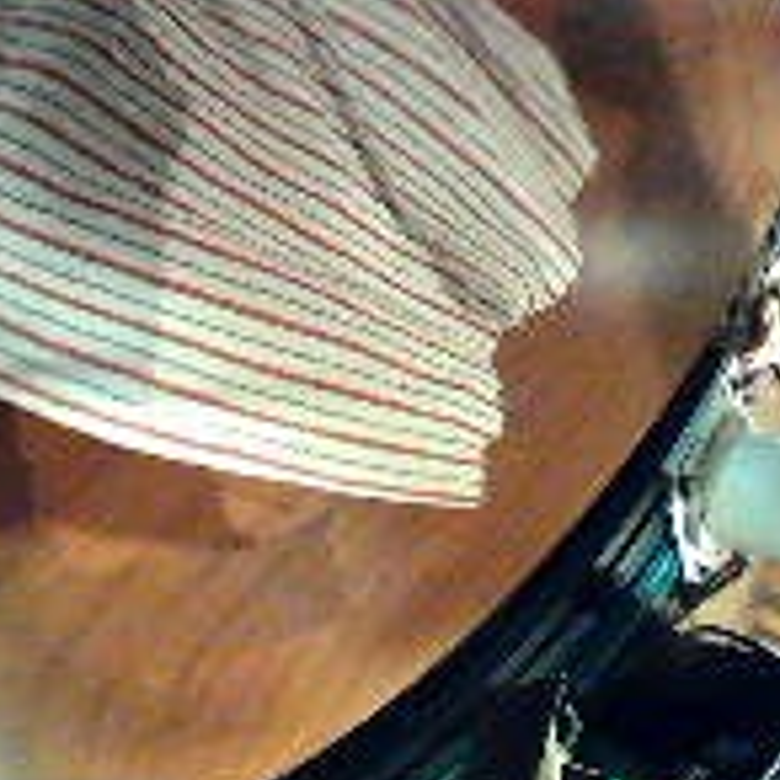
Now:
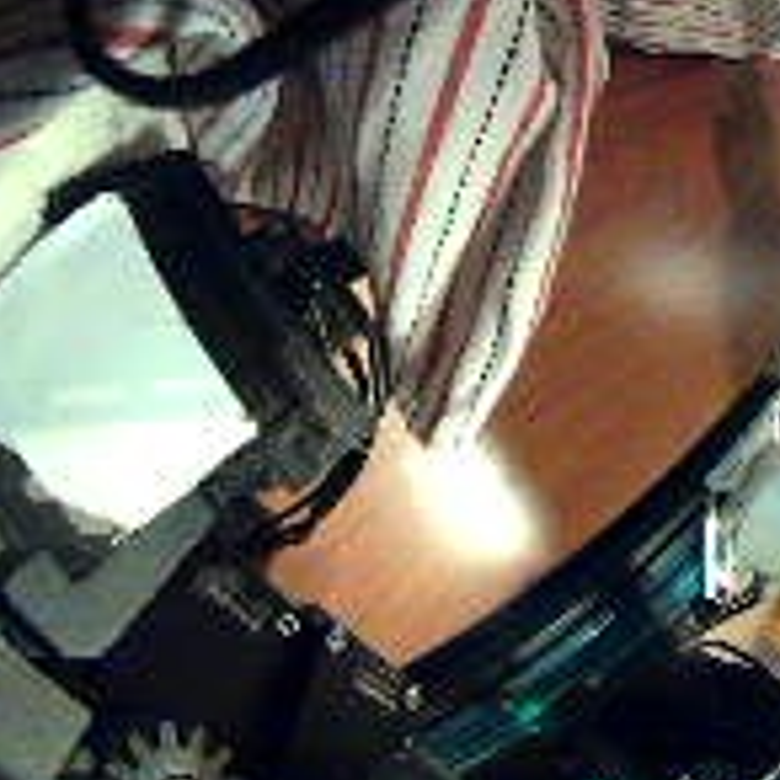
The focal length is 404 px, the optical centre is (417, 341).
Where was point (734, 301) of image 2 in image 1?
[663, 272]
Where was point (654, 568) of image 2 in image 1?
[624, 565]
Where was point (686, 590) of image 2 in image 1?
[663, 578]
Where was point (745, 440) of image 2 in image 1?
[699, 417]
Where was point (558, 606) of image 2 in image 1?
[529, 619]
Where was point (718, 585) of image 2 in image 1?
[696, 564]
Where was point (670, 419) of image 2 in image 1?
[607, 416]
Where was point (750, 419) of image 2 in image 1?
[701, 393]
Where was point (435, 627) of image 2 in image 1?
[366, 691]
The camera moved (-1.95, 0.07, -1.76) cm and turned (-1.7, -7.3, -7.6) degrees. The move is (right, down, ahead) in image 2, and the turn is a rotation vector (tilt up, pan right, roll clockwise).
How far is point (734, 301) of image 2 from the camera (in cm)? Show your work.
Same point in image 1: (663, 272)
Lens distortion: too large to triangulate
Depth by eye ≈ 13.2 cm
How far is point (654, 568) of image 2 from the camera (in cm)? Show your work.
Same point in image 1: (624, 565)
Lens distortion: too large to triangulate
Depth by eye ≈ 23.6 cm
